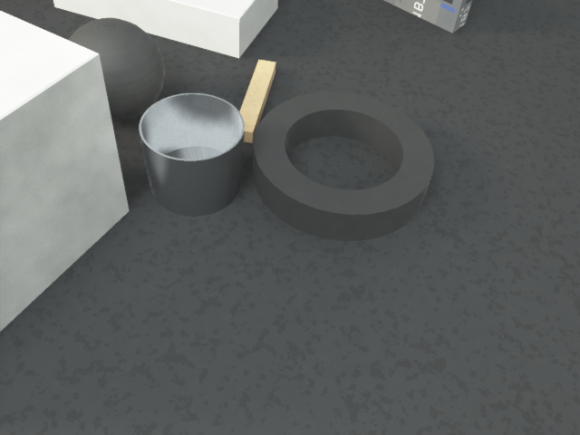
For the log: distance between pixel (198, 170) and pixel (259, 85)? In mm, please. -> 132
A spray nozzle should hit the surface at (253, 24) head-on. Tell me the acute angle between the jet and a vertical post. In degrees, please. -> 90
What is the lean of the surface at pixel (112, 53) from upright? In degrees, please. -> 53
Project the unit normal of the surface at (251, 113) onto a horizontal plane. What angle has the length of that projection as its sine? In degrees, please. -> 0
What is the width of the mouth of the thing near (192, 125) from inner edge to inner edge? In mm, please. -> 58
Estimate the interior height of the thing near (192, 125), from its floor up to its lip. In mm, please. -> 41
